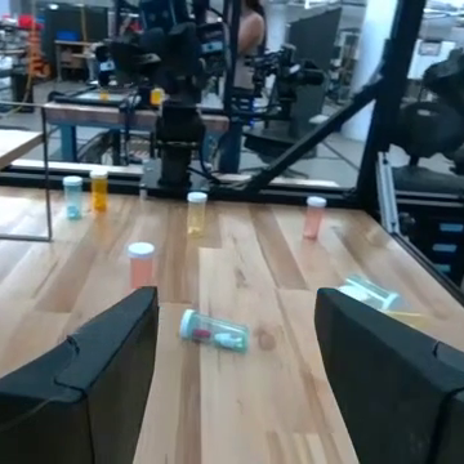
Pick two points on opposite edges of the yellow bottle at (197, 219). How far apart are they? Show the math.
Actual size ≈ 6.6 cm
Opposite edges: (197, 192), (197, 235)
Size in the image = 235 - 192 = 43 px
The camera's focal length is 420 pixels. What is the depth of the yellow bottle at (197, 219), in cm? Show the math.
Depth = focal length * actual size / size in the image = 420 * 6.6 / 43 = 64.5 cm
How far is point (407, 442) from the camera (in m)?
0.068
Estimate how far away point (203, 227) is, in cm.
62.8
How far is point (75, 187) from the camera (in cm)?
64.0
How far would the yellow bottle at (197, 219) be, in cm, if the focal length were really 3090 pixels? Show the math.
Depth = focal length * actual size / size in the image = 3090 * 6.6 / 43 = 474.3 cm
